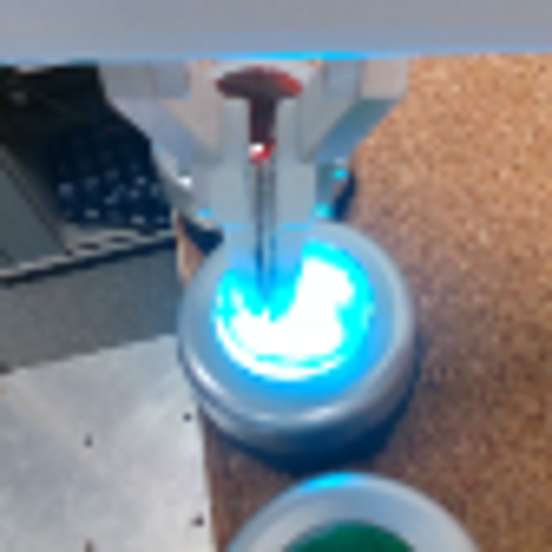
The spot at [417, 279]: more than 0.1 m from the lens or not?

Yes.

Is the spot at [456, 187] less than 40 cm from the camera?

Yes.

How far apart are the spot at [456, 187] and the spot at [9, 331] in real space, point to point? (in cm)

167.6 cm.

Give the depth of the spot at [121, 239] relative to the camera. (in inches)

69.5 in.

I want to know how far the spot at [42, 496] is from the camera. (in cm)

65.1 cm.

